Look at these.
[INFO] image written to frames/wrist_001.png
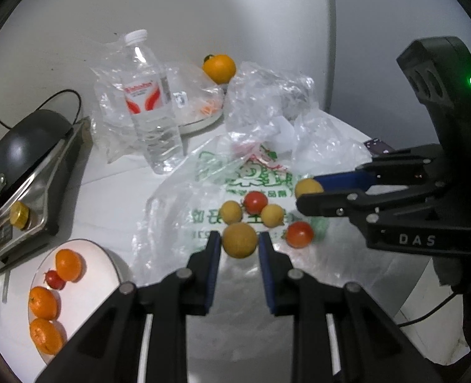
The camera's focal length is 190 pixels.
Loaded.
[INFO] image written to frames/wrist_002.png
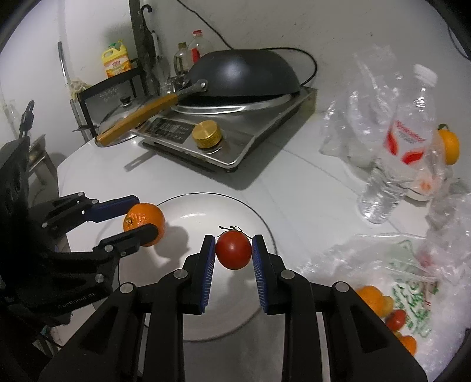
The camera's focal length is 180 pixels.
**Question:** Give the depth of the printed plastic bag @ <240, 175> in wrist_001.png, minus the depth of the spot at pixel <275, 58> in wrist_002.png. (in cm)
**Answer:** -5.2

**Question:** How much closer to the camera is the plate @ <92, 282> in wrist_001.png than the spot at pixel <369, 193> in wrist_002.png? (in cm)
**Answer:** 4.2

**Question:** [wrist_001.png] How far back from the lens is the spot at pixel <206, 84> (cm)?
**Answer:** 34.9

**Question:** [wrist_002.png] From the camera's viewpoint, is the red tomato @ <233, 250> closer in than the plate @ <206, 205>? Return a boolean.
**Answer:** true

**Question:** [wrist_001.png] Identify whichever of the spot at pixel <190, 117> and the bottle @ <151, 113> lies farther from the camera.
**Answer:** spot at pixel <190, 117>

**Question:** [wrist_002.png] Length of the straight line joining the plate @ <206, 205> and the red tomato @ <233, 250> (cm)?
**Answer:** 12.1

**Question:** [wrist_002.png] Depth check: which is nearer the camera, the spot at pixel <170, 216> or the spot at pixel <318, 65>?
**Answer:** spot at pixel <170, 216>

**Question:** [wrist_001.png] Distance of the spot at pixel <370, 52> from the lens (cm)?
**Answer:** 31.9

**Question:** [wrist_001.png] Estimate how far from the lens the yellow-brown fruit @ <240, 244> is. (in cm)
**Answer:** 11.5

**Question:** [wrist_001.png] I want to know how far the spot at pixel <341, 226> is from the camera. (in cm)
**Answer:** 19.7

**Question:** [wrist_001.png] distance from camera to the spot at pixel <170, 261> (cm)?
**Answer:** 16.4

